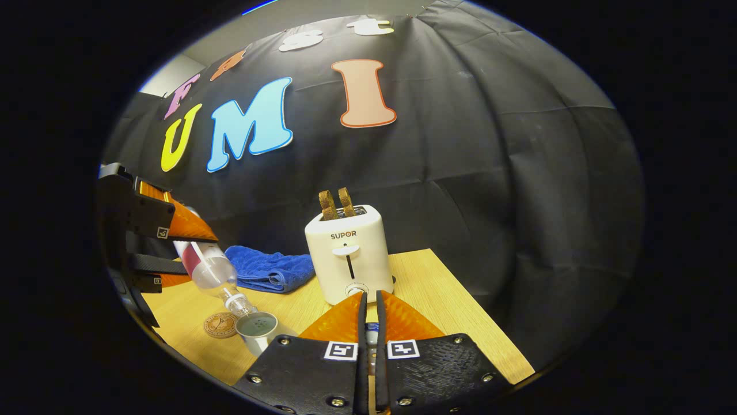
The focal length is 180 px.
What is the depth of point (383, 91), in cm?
43.5
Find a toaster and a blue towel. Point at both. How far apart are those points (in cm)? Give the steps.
Toaster: at (346, 240), depth ≈ 24.4 cm
Blue towel: at (274, 272), depth ≈ 32.9 cm
Offset across the image ≈ 19.4 cm
Depth offset = 32.9 - 24.4 = 8.5 cm
Distance = √(offset across the image² + depth offset²) = √(19.4² + 8.5²) = 21.2 cm
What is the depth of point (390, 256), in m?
0.47
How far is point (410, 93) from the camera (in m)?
0.44
